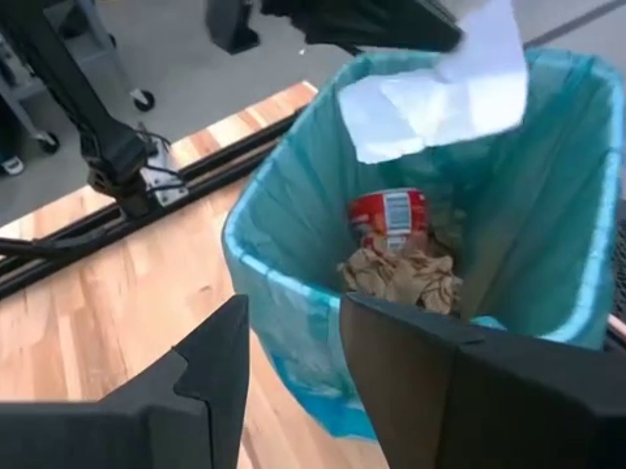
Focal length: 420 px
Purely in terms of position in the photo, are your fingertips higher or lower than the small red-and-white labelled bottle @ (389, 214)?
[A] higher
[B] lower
B
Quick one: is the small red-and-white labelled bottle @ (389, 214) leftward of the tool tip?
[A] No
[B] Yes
A
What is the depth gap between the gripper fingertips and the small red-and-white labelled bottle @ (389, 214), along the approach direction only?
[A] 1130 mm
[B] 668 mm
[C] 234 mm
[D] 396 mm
C
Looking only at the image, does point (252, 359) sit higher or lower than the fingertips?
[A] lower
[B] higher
A
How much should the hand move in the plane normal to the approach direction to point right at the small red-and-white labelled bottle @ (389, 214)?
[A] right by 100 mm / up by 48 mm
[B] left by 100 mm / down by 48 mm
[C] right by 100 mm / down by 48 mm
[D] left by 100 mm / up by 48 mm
C
